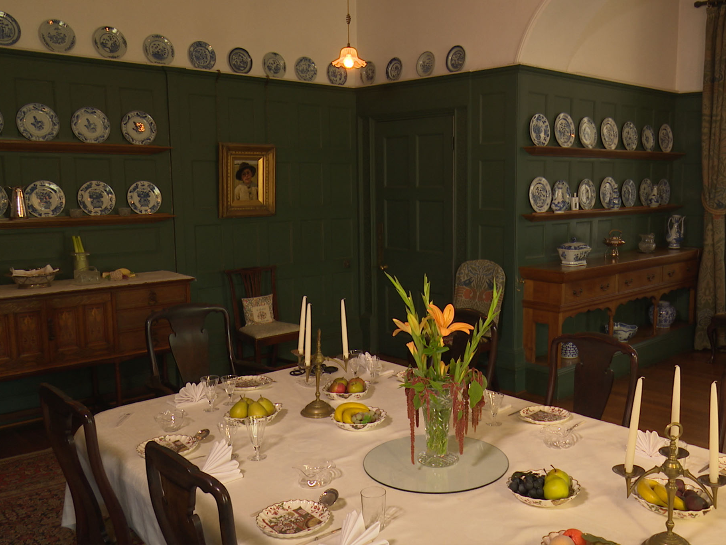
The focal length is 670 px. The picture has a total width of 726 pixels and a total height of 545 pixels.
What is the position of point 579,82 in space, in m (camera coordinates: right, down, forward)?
(1.84, -1.61, 5.72)

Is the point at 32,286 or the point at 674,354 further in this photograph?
the point at 674,354

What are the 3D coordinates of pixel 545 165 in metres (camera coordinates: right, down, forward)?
(1.49, -0.88, 5.52)

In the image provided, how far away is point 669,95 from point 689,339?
2.47 m

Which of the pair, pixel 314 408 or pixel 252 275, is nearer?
pixel 314 408

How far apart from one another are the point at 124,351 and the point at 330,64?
315 cm

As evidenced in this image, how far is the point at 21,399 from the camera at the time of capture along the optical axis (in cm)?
471

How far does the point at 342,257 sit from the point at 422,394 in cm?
435

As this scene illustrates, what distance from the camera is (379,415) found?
260cm

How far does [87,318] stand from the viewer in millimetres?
4476

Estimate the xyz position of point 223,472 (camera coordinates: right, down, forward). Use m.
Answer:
(-0.44, 0.63, 2.13)

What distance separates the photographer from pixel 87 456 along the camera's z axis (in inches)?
91.3

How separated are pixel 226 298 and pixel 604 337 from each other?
3.55 meters

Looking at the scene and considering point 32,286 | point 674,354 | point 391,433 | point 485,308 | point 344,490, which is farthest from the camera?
point 674,354

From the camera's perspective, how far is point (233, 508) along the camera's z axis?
191cm

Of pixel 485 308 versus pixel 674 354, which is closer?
pixel 485 308

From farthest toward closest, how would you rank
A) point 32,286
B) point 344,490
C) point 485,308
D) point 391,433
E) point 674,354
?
point 674,354
point 485,308
point 32,286
point 391,433
point 344,490

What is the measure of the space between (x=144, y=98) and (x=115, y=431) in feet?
10.7

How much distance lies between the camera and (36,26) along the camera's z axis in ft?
15.0

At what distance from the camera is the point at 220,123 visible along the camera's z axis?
549 cm

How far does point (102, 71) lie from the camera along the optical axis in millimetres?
4878

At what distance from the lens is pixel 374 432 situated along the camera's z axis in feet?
8.24

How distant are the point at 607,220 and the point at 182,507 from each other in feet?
17.9
